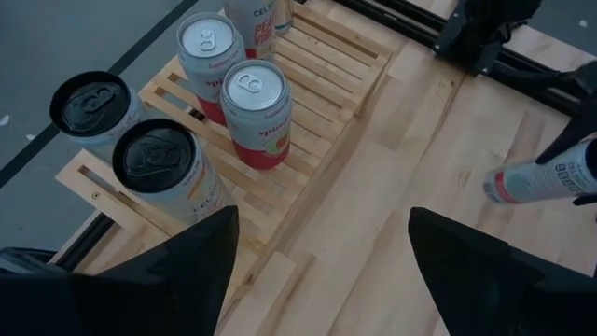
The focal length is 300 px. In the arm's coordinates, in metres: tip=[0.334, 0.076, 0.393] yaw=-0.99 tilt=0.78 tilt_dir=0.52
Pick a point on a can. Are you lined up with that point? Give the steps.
Can: at (546, 177)
Spot straight below the gripper: (293, 288)
Gap right in the picture ≈ 0.298 m
Gap up in the picture ≈ 0.114 m
Picture right, in the arm's axes = (cos(yaw), sin(yaw)) = (cos(-0.99), sin(-0.99)) = (0.549, -0.836)
Picture up, in the arm's axes = (-sin(yaw), cos(yaw)) = (0.836, 0.549)
Move = gap right × picture right + gap up × picture up = 0.298 × (0.549, -0.836) + 0.114 × (0.836, 0.549) = (0.259, -0.187) m
New position = tip + move = (0.334, 0.076) + (0.259, -0.187) = (0.593, -0.111) m
Distance to move = √(0.259² + (-0.187)²) = 0.319 m
Lined up (within 0.02 m)? 0.319 ≥ 0.02, so no
